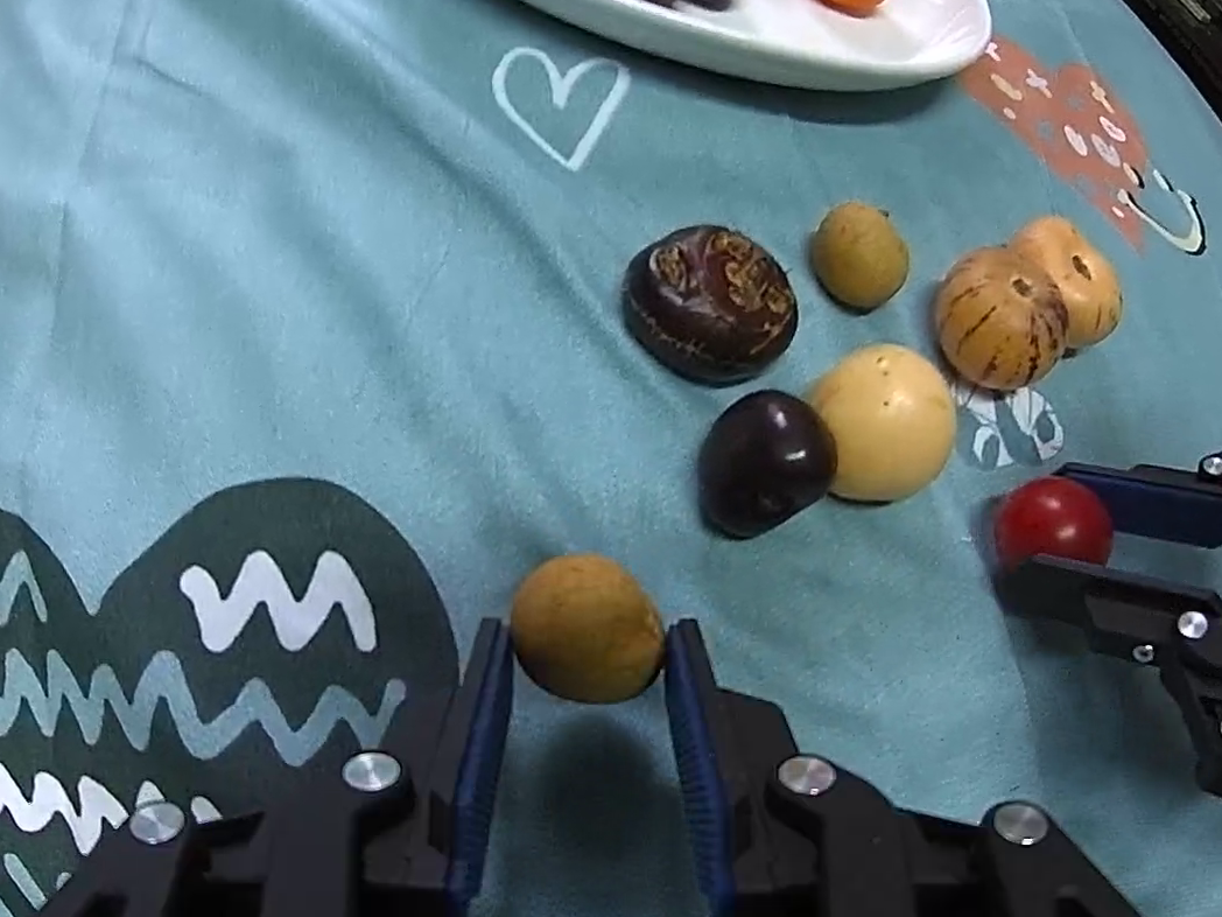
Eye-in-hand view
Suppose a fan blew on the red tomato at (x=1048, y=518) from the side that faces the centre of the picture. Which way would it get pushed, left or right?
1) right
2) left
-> 1) right
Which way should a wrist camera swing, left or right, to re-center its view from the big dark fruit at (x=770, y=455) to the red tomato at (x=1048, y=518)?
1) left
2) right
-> 2) right
